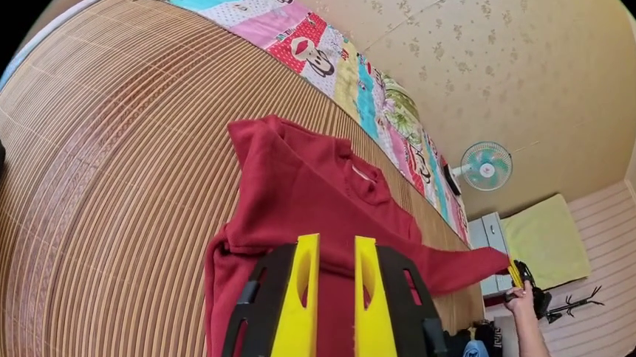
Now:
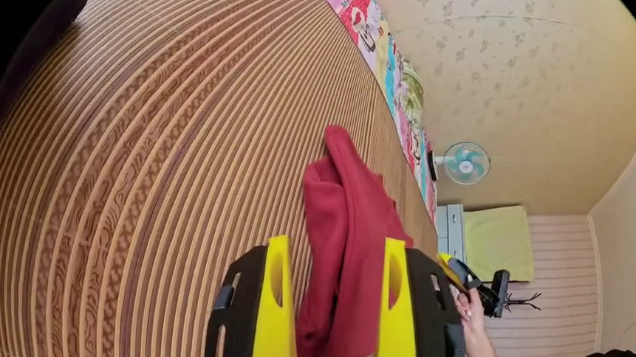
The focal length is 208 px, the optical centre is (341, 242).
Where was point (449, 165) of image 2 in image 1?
[469, 174]
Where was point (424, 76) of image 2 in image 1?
[411, 86]
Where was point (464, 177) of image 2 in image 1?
[490, 182]
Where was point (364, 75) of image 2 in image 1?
[316, 100]
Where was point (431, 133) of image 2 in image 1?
[441, 145]
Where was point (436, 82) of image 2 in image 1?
[426, 88]
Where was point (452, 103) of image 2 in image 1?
[450, 106]
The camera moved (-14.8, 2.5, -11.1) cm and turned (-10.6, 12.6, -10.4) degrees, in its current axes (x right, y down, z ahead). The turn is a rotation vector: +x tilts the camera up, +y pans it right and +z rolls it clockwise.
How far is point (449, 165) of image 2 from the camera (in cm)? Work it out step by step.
Same point in image 1: (469, 174)
Lens distortion: too large to triangulate
Estimated depth ≈ 148.2 cm
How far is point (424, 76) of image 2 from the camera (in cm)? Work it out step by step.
Same point in image 1: (411, 86)
Lens distortion: too large to triangulate
Estimated depth ≈ 107.0 cm
